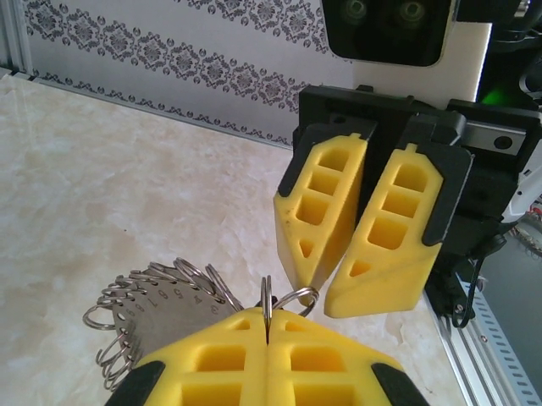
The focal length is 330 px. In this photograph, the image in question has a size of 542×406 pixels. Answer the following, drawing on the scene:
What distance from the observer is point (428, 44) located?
0.12 meters

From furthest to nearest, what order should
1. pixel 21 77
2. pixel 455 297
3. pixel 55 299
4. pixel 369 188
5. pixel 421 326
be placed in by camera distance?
1. pixel 21 77
2. pixel 455 297
3. pixel 421 326
4. pixel 55 299
5. pixel 369 188

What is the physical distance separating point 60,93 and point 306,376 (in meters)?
0.65

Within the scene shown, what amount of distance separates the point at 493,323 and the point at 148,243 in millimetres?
532

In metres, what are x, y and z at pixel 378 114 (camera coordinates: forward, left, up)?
(0.140, -0.048, 0.038)

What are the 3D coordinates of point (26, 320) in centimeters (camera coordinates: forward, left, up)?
(31.3, 22.7, -10.9)

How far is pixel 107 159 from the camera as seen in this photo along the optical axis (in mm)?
492

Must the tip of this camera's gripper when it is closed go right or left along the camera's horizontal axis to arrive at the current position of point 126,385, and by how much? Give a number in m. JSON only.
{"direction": "left", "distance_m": 0.025}

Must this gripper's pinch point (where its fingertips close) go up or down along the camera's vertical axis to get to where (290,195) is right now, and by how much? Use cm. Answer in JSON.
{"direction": "up", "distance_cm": 3.8}

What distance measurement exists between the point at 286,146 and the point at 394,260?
63.1cm

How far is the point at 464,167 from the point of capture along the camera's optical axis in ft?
0.37

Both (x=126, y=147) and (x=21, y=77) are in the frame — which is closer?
(x=126, y=147)

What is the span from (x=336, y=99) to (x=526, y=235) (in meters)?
0.82

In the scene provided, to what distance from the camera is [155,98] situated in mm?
682

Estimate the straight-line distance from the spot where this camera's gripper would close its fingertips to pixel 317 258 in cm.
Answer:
2.9

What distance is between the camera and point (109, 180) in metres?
0.47

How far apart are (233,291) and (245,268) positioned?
3.9cm

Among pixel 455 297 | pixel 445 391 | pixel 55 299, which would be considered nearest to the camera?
pixel 55 299

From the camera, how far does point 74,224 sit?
401mm

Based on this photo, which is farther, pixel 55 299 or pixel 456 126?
pixel 55 299

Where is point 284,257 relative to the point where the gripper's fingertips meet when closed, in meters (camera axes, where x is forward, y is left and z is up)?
(0.031, -0.007, 0.015)

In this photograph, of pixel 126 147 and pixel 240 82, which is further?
pixel 240 82

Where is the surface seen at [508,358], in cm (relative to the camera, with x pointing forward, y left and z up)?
(47.8, -35.3, -22.1)

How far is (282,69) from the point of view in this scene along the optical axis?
0.65 metres

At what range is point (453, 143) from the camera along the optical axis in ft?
0.40

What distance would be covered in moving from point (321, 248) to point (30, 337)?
323 millimetres

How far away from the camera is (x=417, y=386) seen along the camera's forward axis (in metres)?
0.40
